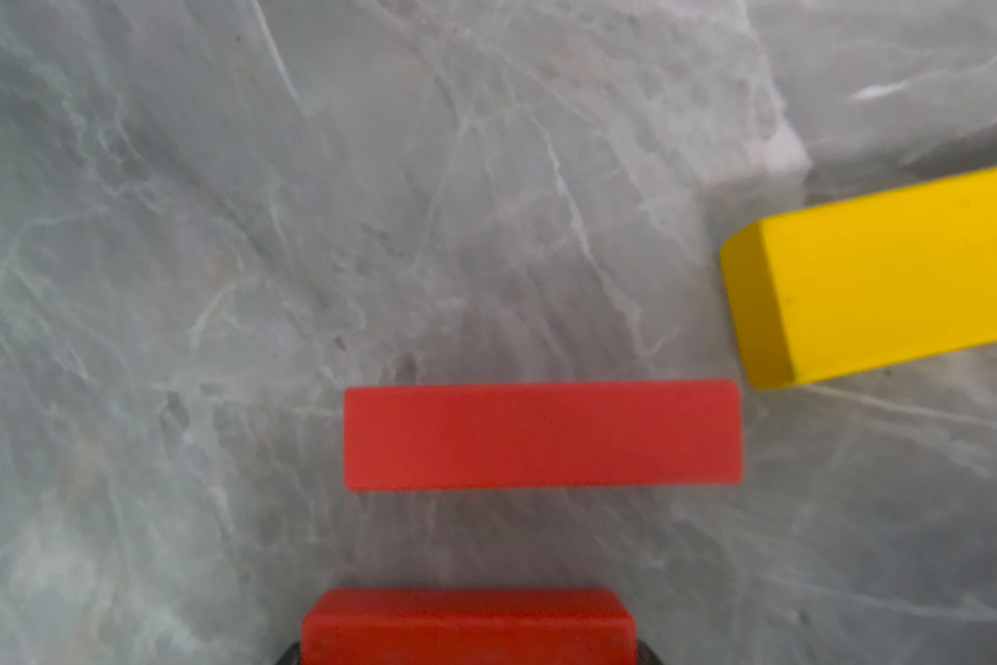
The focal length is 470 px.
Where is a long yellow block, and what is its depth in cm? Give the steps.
Pixel: (952, 264)
Edges: (908, 188), (944, 351)
Size in the image = sqrt((944 - 908)**2 + (351 - 188)**2) = 167 px
Physical size ~ 2.9 cm
Depth = focal length * physical size / size in the image = 470 * 2.9 / 167 = 8.2 cm
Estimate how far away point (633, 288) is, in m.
0.101
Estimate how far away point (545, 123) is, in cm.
10.3
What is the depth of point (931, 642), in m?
0.097
